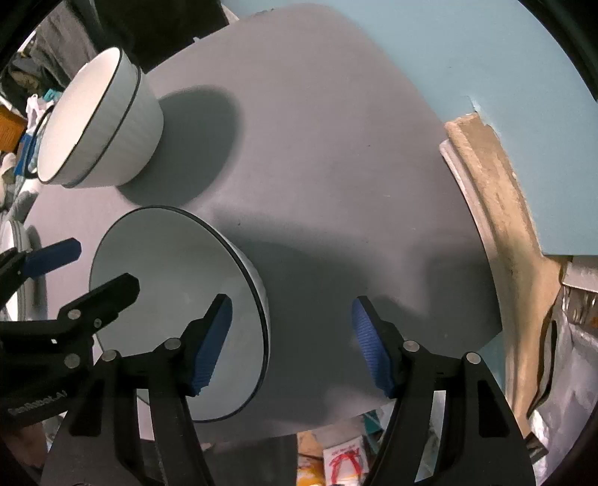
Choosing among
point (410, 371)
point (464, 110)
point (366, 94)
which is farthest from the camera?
point (366, 94)

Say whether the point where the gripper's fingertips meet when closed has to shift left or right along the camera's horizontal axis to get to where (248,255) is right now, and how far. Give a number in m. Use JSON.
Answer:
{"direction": "left", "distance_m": 0.028}

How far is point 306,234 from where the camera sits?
14.4 cm

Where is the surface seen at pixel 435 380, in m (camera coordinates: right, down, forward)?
(0.052, 0.049, 0.058)

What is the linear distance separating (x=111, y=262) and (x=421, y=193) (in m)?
0.200

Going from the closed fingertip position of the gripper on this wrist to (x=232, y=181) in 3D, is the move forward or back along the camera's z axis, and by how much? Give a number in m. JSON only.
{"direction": "forward", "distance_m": 0.023}

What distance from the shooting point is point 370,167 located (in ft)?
0.462

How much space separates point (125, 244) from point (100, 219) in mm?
116

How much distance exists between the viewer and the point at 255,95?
154 mm

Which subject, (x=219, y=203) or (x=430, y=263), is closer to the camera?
(x=430, y=263)

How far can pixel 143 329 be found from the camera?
5.09 inches

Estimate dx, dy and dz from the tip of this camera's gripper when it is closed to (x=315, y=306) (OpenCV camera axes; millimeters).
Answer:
(15, 4, 11)

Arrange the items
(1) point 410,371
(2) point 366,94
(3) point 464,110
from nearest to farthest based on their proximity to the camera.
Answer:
1. (1) point 410,371
2. (3) point 464,110
3. (2) point 366,94

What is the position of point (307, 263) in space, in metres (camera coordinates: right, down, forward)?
(0.011, 0.013, 0.143)

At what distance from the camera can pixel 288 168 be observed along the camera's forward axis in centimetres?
14.8

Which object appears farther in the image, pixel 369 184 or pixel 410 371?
pixel 369 184

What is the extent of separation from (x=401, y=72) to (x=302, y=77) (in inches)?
3.46

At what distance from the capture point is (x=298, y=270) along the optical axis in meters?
0.143

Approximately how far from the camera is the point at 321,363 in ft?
0.452

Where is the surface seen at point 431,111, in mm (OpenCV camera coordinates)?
(113, -105, 136)

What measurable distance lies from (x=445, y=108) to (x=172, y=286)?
238 millimetres

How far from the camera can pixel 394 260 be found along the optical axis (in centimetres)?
13.6

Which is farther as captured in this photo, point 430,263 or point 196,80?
point 196,80

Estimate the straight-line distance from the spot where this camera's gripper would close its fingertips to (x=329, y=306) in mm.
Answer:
26

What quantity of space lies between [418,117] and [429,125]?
10 millimetres

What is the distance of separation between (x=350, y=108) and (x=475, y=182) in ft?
0.332

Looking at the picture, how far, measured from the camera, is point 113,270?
0.106 meters
